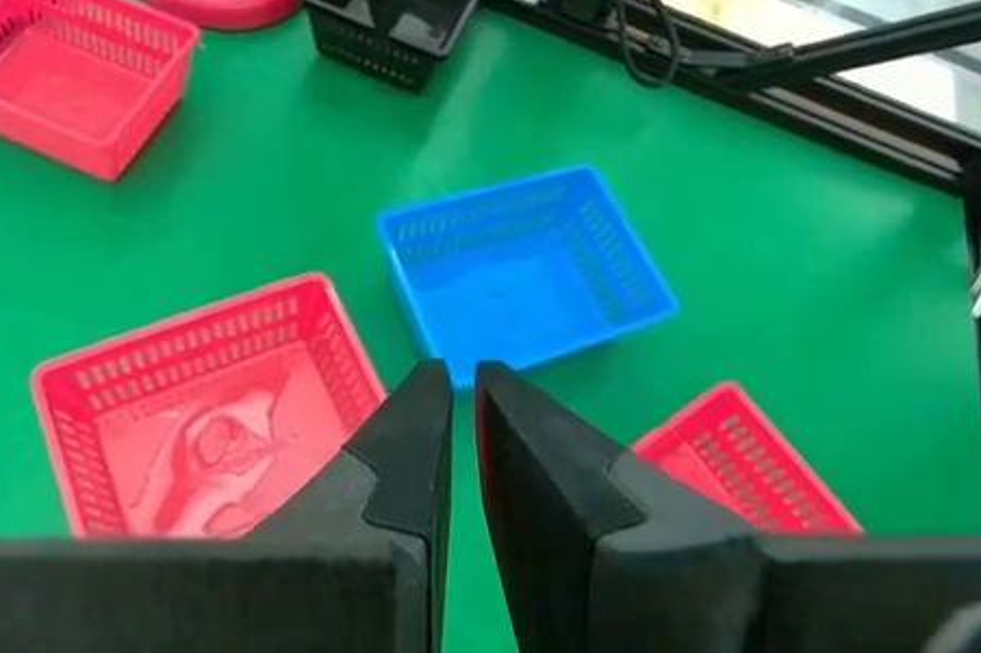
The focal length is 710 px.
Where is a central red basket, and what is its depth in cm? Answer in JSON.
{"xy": [202, 411], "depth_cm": 38.6}
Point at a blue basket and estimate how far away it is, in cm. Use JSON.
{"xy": [526, 272], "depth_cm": 46.6}
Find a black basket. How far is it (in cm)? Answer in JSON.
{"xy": [400, 55], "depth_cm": 49.3}
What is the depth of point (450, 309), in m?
0.45
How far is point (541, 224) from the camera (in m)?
0.48
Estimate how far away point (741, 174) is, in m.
0.55
